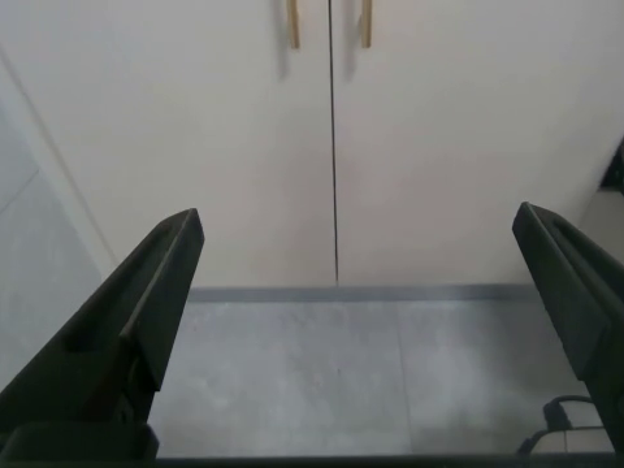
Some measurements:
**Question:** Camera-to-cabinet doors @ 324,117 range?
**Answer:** 56.3 centimeters

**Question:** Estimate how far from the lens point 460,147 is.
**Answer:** 58.7 centimeters

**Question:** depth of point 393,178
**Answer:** 62.9 centimeters

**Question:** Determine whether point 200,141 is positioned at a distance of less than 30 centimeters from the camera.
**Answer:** no

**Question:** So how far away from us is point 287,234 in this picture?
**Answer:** 72.0 centimeters

